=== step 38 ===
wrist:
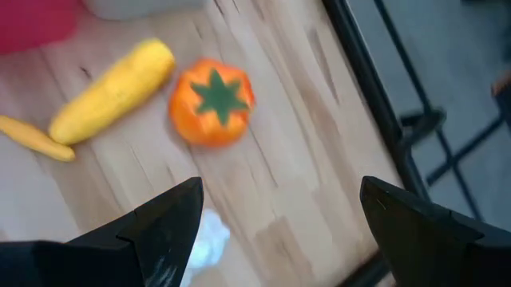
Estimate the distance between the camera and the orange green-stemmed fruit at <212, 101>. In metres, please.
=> Around 0.22 metres.
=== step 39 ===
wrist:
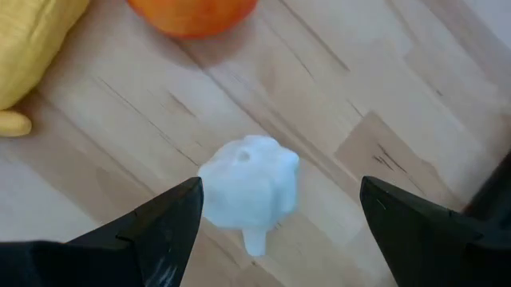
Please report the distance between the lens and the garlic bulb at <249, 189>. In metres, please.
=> Around 0.13 metres.
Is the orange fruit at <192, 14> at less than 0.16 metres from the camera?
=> Yes.
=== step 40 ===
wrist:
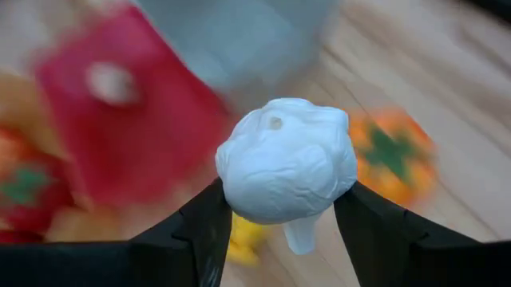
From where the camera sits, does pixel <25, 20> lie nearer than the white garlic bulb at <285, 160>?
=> No.
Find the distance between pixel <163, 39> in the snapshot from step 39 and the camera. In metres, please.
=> Around 0.17 metres.
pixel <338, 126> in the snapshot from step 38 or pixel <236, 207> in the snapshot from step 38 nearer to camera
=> Pixel <236, 207> in the snapshot from step 38.
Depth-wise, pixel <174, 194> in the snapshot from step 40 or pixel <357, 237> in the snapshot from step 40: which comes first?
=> Pixel <357, 237> in the snapshot from step 40.
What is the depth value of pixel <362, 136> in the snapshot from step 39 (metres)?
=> Around 0.18 metres.
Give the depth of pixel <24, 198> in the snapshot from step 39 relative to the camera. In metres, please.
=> Around 0.15 metres.
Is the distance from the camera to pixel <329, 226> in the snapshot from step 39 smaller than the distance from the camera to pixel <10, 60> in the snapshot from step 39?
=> No.
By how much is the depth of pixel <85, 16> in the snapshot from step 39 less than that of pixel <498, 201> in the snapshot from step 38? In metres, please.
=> 1.62 metres.
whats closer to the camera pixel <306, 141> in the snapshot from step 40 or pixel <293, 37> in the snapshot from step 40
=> Pixel <306, 141> in the snapshot from step 40.
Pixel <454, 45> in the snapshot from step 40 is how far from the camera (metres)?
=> Around 0.26 metres.
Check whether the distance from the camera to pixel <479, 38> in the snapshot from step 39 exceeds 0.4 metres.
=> No.
